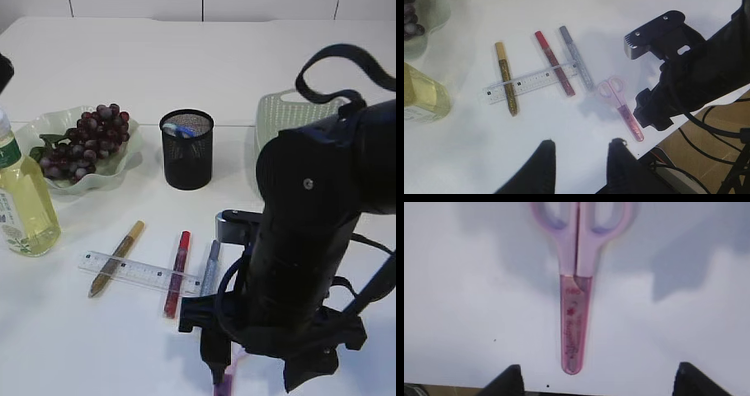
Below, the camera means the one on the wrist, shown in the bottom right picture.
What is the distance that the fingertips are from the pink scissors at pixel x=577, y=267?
6.7 centimeters
